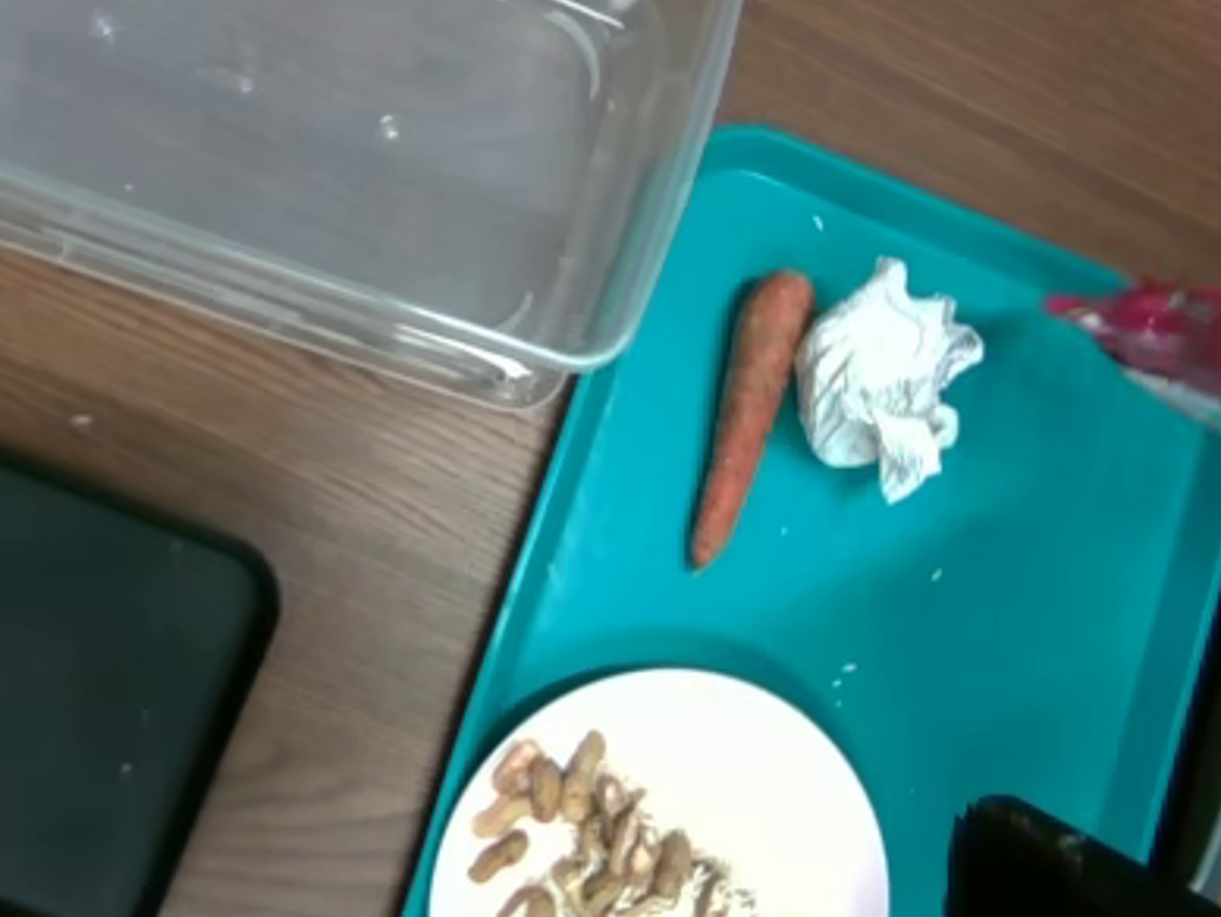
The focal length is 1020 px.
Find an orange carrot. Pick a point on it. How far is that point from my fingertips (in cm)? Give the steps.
Where the fingertips would meet: pixel (456, 835), depth ≈ 9.5 cm
Orange carrot: pixel (783, 296), depth ≈ 40.9 cm
Ahead = object depth - fingertip depth = 40.9 - 9.5 = 31.4 cm
Right of the fingertips ≈ 12.8 cm
Down from the fingertips ≈ -10.5 cm
Distance = √(ahead² + right² + down²) = √(31.4² + 12.8² + (-10.5)²) = 35.5 cm
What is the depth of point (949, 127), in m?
0.46
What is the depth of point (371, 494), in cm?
41.0
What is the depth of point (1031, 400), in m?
0.45
